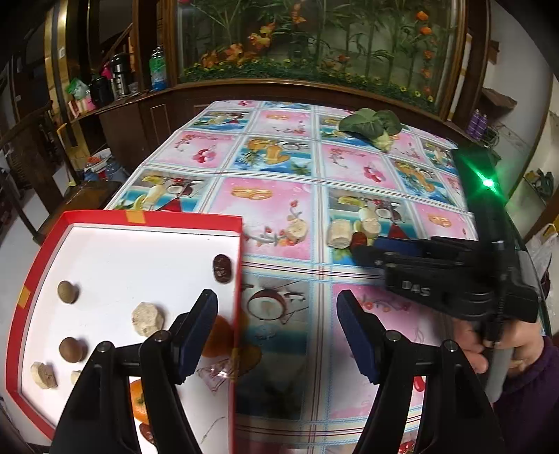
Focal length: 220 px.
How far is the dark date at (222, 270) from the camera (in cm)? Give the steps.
Actual span ≈ 2.5 cm
Edges: (222, 254), (222, 283)
Span in pixels = 283 - 254 = 29 px
Depth = focal length × actual span / span in pixels = 220 × 2.5 / 29 = 19.0 cm
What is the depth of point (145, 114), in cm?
101.0
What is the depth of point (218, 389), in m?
0.123
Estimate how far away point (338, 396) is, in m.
0.127
